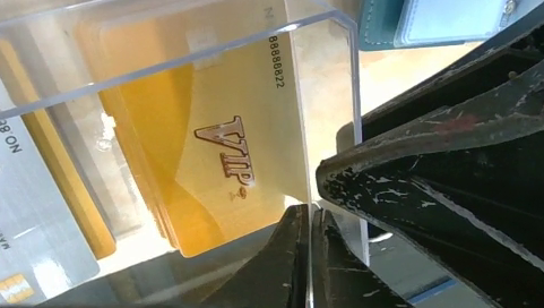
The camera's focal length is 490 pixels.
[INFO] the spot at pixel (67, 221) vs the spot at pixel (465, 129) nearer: The spot at pixel (465, 129)
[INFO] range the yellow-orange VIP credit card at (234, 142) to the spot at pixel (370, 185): 52 mm
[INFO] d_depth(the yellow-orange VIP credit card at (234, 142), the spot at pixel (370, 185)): 33 mm
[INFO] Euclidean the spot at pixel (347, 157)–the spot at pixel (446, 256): 36 mm
